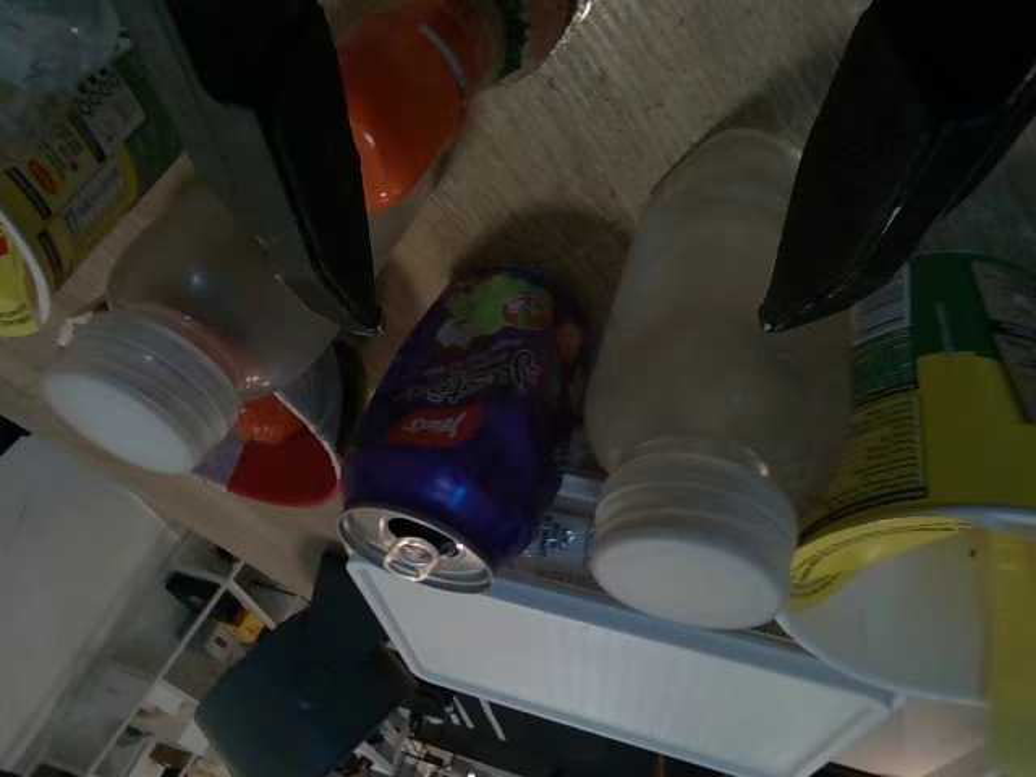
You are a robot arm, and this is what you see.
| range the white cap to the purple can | 9 cm |
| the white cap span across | 4 cm |
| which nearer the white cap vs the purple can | the white cap |
